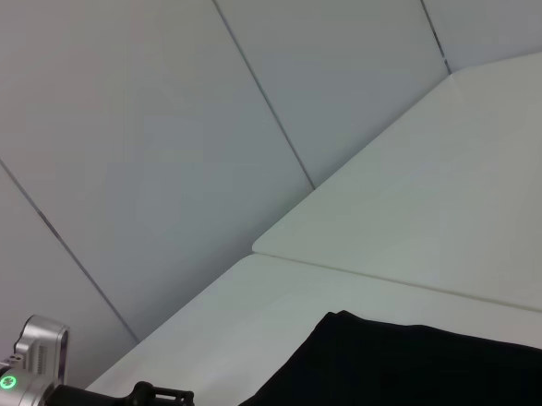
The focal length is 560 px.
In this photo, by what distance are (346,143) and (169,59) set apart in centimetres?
36.3

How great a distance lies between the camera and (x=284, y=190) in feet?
3.23

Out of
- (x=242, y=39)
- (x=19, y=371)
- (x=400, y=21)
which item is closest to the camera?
(x=19, y=371)

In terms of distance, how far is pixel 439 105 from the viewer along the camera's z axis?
100.9 cm

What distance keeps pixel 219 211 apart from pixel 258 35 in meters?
0.30

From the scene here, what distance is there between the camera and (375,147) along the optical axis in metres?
1.00

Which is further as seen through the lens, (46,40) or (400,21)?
(400,21)

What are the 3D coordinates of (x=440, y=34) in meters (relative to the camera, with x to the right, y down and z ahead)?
(0.327, -0.324, 1.092)

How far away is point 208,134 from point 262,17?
21.5cm

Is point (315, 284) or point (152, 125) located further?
point (152, 125)

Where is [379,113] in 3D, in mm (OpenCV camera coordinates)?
(207, -171, 1067)

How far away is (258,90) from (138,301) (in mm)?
394

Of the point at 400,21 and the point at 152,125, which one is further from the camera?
the point at 400,21

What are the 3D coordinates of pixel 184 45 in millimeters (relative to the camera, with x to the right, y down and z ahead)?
(-134, -242, 866)

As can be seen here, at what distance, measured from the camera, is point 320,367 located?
1.764 feet

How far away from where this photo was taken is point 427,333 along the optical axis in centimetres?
50.7

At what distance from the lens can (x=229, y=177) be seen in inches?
36.53

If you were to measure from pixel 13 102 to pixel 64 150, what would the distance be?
8.9 centimetres

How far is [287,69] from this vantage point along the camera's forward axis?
0.96 metres

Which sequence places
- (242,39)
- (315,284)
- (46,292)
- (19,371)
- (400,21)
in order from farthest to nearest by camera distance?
(400,21), (242,39), (46,292), (315,284), (19,371)

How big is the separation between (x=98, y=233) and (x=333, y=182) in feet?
1.29

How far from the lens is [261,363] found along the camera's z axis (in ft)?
1.99

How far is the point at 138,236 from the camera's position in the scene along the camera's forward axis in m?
0.86
